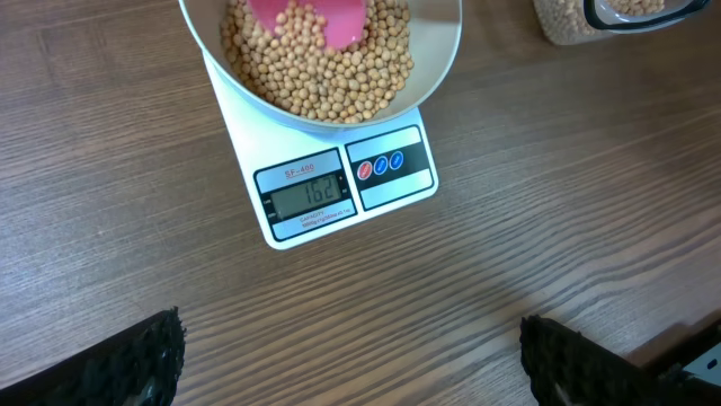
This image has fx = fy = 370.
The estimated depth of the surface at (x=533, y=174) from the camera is fourteen inches.
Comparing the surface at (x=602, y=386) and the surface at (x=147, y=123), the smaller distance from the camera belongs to the surface at (x=602, y=386).
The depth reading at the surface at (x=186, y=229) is eleven inches.
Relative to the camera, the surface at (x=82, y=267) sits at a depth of ten inches.
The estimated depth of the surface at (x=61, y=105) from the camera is ten inches.
